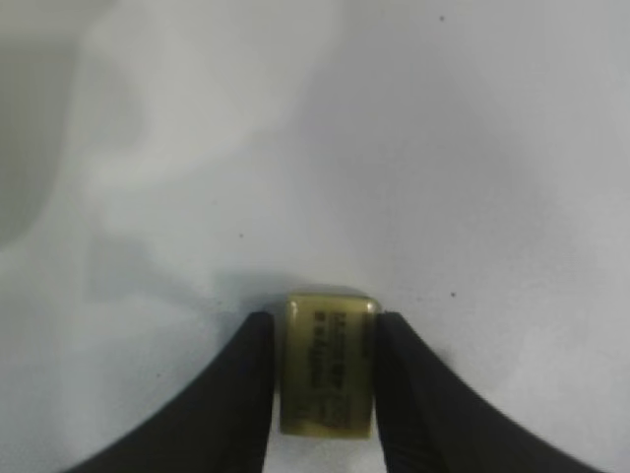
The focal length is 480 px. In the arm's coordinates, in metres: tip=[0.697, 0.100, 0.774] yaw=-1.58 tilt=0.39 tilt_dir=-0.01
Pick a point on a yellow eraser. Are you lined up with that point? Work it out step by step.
Yellow eraser: at (329, 345)
Going straight down, the gripper lands at: (325, 348)
Gap right in the picture: about 0.001 m
Gap up in the picture: about 0.003 m
Picture right, in the arm's axes = (cos(yaw), sin(yaw)) = (cos(-1.58), sin(-1.58)) = (-0.009, -1.000)
Picture up, in the arm's axes = (-sin(yaw), cos(yaw)) = (1.000, -0.009)
Move = gap right * picture right + gap up * picture up = 0.001 * (-0.009, -1.000) + 0.003 * (1.000, -0.009) = (0.003, -0.001) m
New position = tip + move = (0.697, 0.100) + (0.003, -0.001) = (0.700, 0.099) m
Distance to move = sqrt(0.003^2 + (-0.001)^2) = 0.003 m
Lined up (within 0.02 m)? 0.003 < 0.02, so yes
